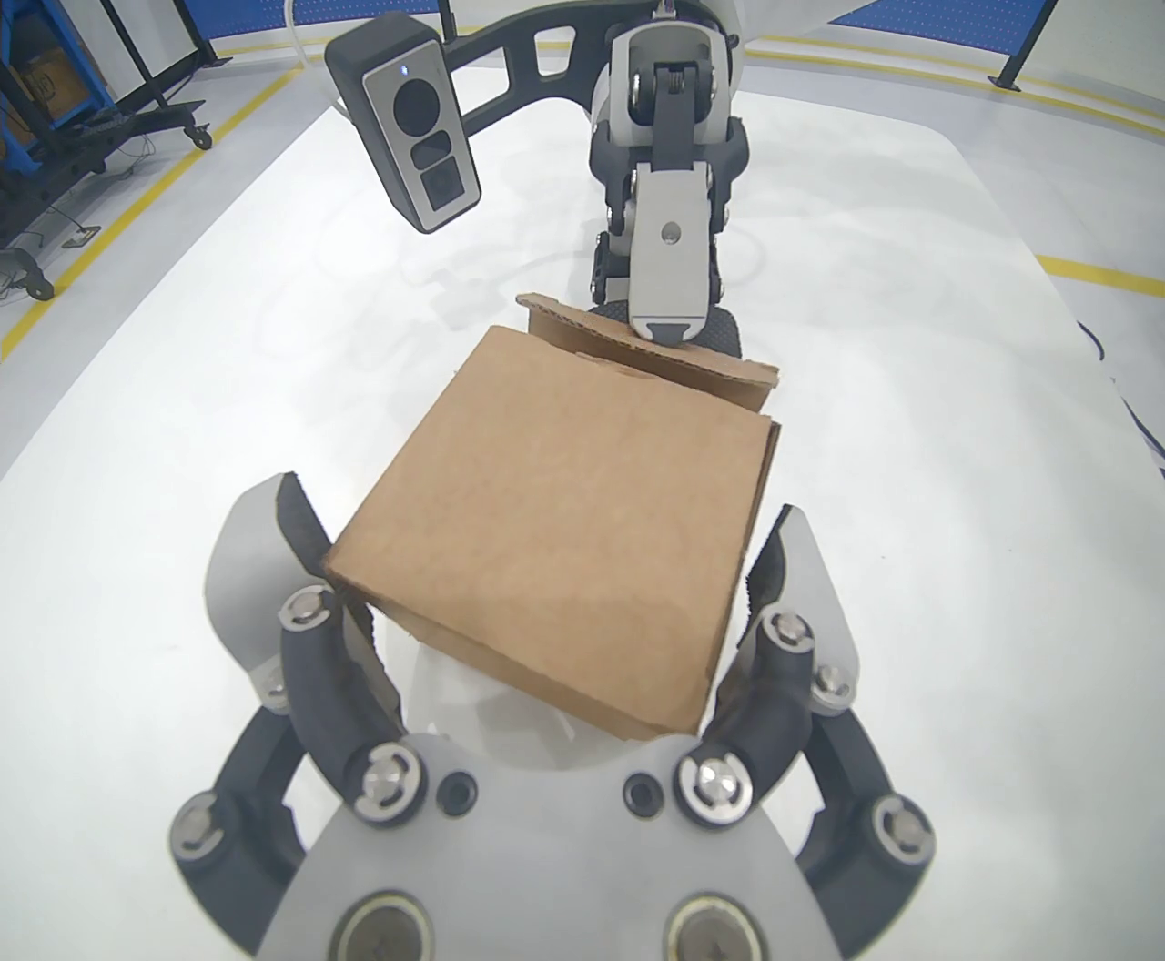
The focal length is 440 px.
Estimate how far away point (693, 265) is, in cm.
12.3
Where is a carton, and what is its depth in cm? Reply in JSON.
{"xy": [583, 492], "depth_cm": 10.2}
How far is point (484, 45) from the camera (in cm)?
16.3
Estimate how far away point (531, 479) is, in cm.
10.2
